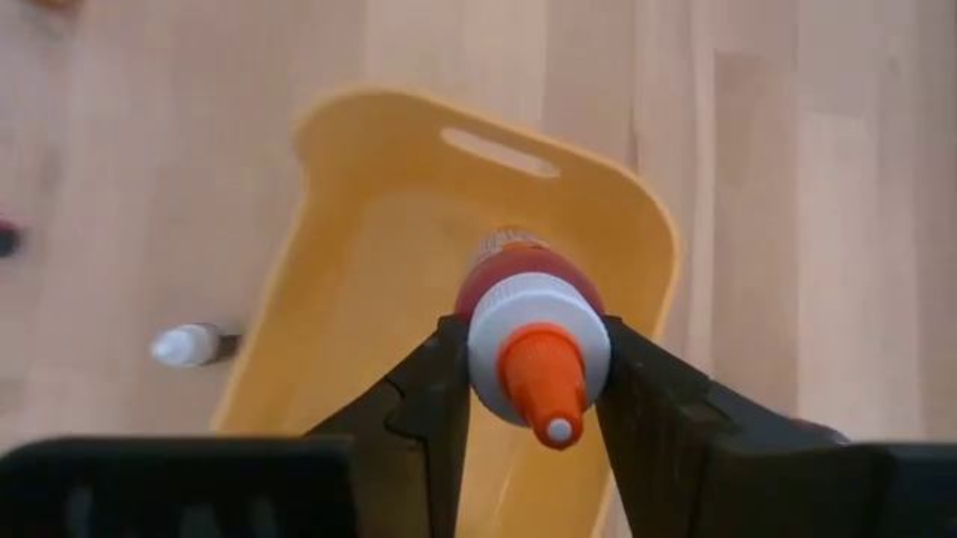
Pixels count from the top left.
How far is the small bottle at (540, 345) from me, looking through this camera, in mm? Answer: 84
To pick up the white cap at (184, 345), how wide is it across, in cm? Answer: 1.7
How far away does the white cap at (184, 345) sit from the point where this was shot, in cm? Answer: 19.2
